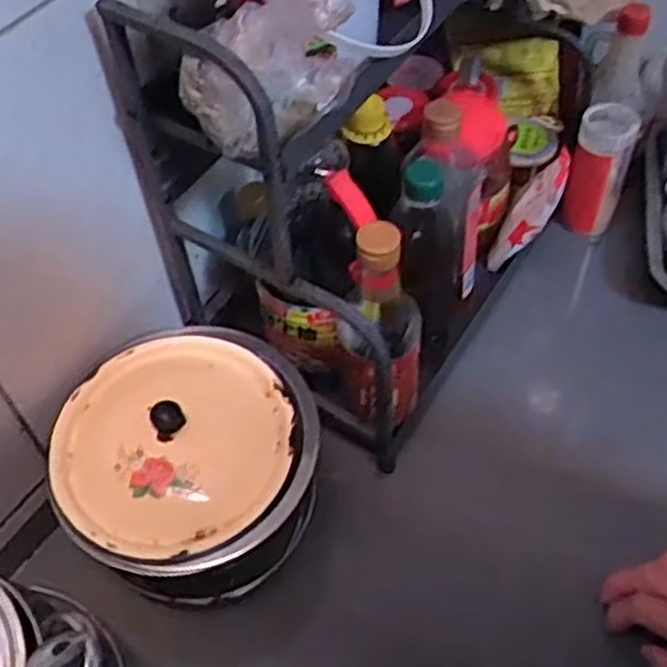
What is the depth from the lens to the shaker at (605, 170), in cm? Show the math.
Edge pixels: (616, 103), (583, 236)
Real size across the view ≈ 14.3 cm
Apparent size = √((616 - 583)² + (236 - 103)²) = 137 px
Focal length ≈ 800 px
Depth = focal length · real size / apparent size = 800 · 14.3 / 137 = 83.5 cm
